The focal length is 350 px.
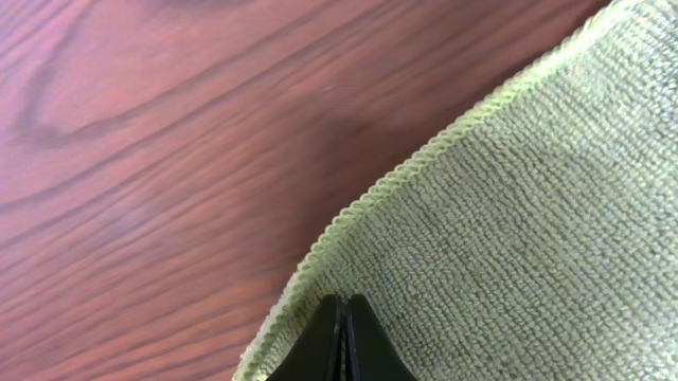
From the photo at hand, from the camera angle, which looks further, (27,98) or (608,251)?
(27,98)

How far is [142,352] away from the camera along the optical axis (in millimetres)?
126

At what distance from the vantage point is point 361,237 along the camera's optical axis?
3.79 inches

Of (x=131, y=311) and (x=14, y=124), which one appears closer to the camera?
(x=131, y=311)

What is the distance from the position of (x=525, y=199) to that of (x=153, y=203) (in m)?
0.126

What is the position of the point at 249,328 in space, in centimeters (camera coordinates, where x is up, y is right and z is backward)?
(-4.4, -3.0, -11.0)

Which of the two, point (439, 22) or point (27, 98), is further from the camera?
point (27, 98)

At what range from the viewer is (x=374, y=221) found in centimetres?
9.5

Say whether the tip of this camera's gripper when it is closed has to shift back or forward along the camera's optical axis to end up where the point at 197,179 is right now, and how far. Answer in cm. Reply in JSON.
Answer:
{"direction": "forward", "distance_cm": 2.8}

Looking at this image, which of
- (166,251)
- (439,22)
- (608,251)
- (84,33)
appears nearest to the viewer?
(608,251)

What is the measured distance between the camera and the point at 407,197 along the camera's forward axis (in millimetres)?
91

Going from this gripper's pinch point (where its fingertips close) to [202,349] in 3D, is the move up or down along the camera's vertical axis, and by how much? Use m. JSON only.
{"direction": "down", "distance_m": 0.020}

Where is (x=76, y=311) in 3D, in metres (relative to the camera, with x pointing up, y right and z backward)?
(-0.050, -0.110, -0.141)

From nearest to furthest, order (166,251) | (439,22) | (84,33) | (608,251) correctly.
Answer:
(608,251)
(439,22)
(166,251)
(84,33)

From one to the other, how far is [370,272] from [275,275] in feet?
0.105

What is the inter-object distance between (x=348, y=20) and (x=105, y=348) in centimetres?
15.1

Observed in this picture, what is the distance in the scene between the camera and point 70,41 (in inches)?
6.30

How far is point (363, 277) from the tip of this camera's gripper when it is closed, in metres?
0.012

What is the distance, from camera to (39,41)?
0.169m

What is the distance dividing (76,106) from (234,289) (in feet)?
0.385

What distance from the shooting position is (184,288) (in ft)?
0.398

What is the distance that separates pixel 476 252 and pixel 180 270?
10.0 centimetres

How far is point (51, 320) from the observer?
5.78 inches

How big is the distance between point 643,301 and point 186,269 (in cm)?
12.8

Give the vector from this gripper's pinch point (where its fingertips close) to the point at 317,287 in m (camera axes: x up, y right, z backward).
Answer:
(0.005, -0.006, -0.006)

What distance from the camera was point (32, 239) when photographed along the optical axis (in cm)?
15.7

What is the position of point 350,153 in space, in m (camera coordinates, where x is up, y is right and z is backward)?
(0.011, 0.002, -0.103)
